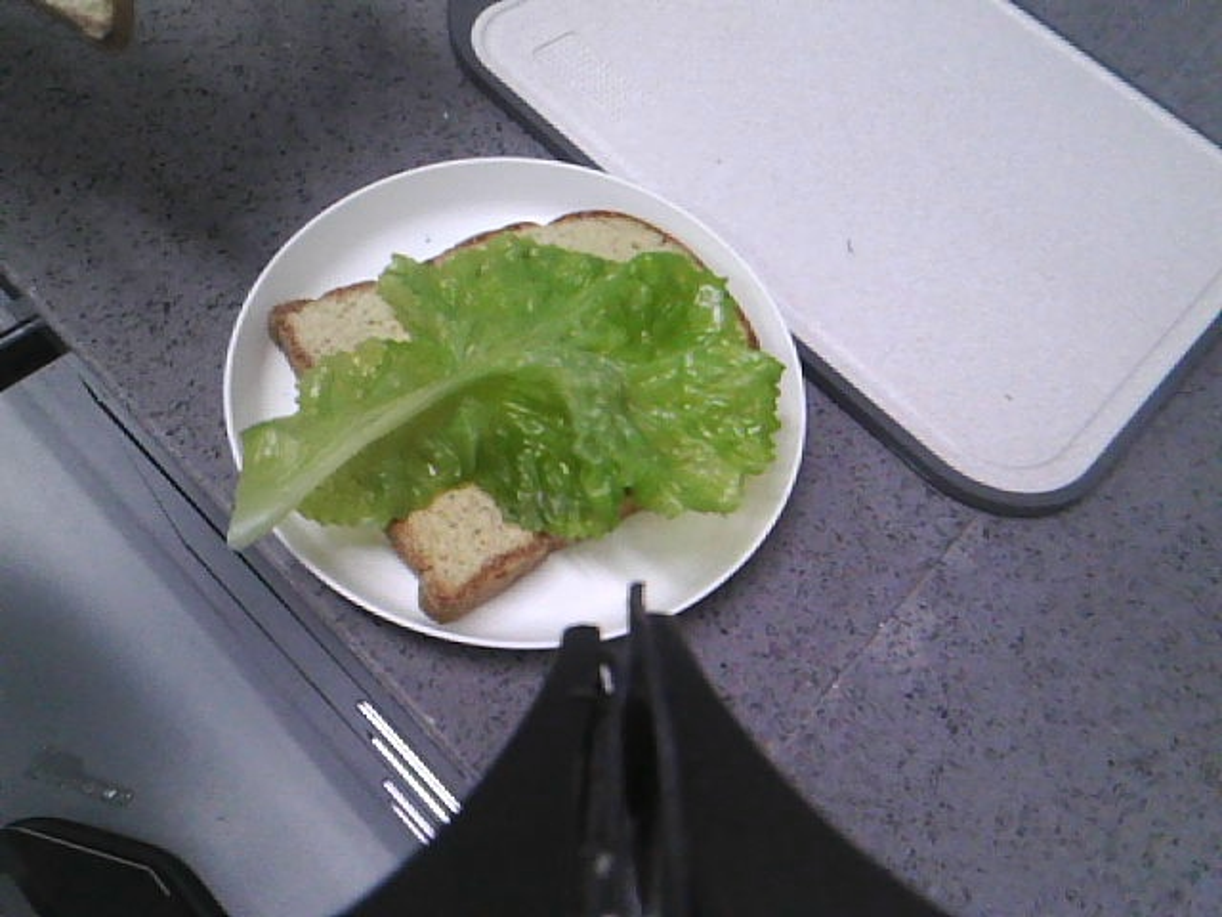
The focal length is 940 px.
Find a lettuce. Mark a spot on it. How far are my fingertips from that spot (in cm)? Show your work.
Where the fingertips would meet: at (629, 694), depth: about 11.7 cm
Lettuce: at (575, 383), depth: about 26.5 cm
Ahead = object depth - fingertip depth = 26.5 - 11.7 = 14.8 cm
Right of the fingertips: about -1.1 cm
Down from the fingertips: about -4.7 cm
Straight-line distance = sqrt(ahead^2 + right^2 + down^2) = sqrt(14.8^2 + (-1.1)^2 + (-4.7)^2) = 15.6 cm
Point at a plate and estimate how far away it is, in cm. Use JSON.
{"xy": [417, 211], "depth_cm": 34.3}
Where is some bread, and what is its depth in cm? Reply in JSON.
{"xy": [464, 553], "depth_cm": 26.9}
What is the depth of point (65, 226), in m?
0.329
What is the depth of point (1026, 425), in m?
0.340
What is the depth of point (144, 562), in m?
1.172
